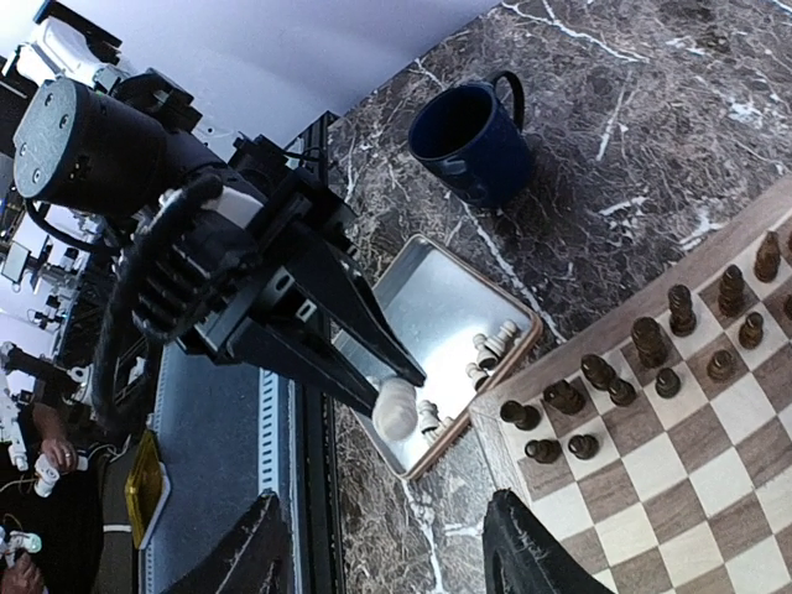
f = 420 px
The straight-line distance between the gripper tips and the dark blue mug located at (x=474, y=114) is 356 mm.
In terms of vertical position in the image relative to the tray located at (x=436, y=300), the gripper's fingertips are further down.
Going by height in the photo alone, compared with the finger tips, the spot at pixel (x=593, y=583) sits lower.
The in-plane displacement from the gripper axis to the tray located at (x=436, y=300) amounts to 45 mm to the right and 78 mm down.
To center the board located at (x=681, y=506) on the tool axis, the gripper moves 161 mm to the right and 90 mm down.
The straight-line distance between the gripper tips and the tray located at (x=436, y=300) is 295 mm.
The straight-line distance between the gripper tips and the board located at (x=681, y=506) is 190 mm.
